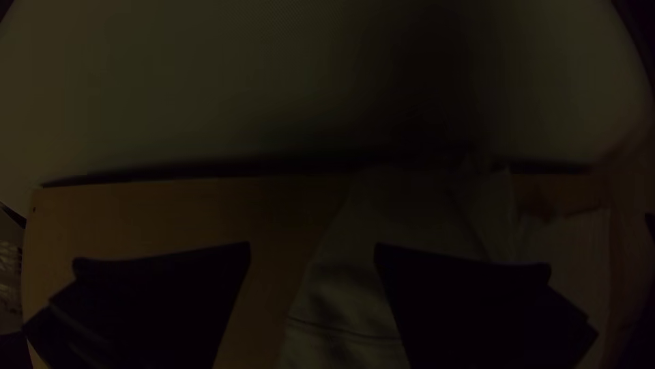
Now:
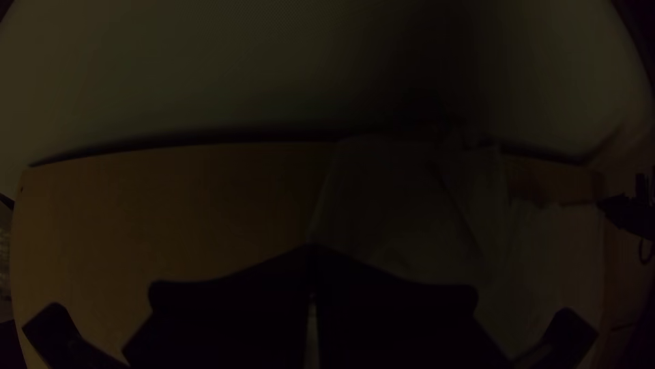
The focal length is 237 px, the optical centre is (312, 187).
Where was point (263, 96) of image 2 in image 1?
[292, 130]
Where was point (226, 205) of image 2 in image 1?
[263, 236]
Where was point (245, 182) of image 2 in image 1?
[280, 214]
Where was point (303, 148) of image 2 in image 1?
[333, 180]
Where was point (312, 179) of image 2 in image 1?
[343, 210]
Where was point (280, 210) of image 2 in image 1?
[315, 240]
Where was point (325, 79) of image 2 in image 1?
[353, 114]
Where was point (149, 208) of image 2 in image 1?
[182, 239]
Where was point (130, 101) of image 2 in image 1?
[156, 131]
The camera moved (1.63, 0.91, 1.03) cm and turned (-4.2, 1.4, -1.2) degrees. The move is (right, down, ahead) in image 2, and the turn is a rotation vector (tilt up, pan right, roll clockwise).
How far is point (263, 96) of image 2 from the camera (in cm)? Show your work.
Match in image 1: (292, 130)
Lens distortion: too large to triangulate
Depth ≈ 14.7 cm
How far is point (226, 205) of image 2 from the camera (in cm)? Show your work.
Match in image 1: (263, 236)
Lens distortion: small
Without the rotation = (263, 236) rotated by (4.2, -1.4, 1.2) degrees = (257, 217)
Disparity in x = 257 - 226 = 31 px
Pixels from centre = 257 - 312 = -55 px
Depth = (focal length · move right - pixels from centre · move ahead) / disparity = (237 · 1.63 - (-55) · 1.03) / 31 = (386.31 - (-56.65)) / 31 = 442.96 / 31 = 14.3 cm
